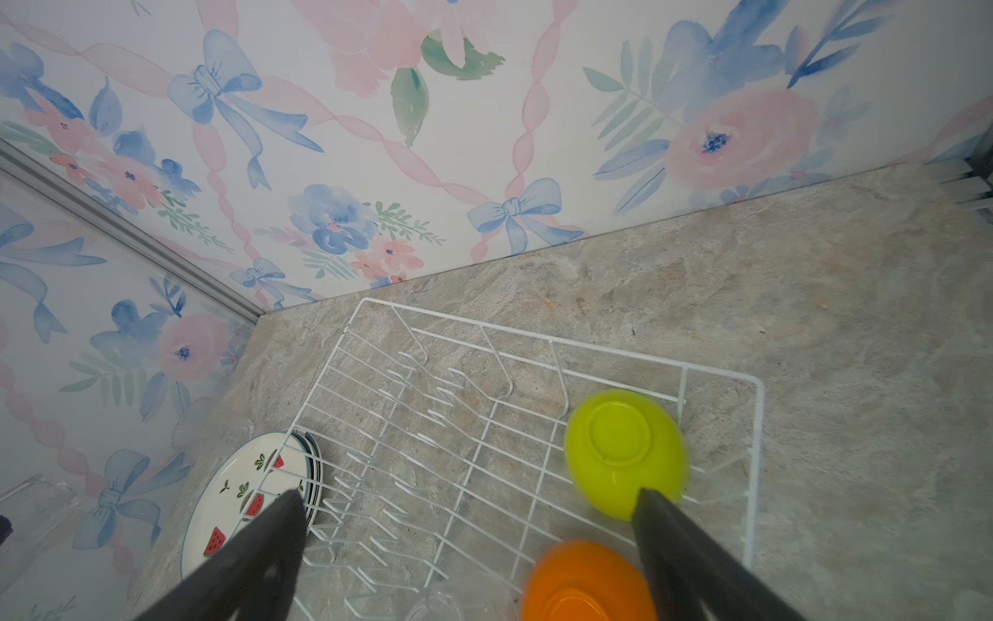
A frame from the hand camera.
From where the fingers are now, what move reaches the orange plastic bowl near (584, 585)? Give all three directions. Answer in cm. Answer in a sentence.
Measured from the fingertips in the gripper frame, the orange plastic bowl near (584, 585) lies 8.9cm right, 20.3cm down and 8.4cm forward.
Is the gap between the fingertips and the dish rack near (439, 404) smaller than 20cm?
No.
How far should the end effector advance along its axis to be level with the glossy lime-green round bowl near (626, 449) in cm? Answer in a sentence.
The axial distance from the jaws to the glossy lime-green round bowl near (626, 449) is 14.7cm.
The glossy lime-green round bowl near (626, 449) sits on which side of the fingers, left or right? Answer in a sentence.
Relative to the end effector, the glossy lime-green round bowl near (626, 449) falls on the right.
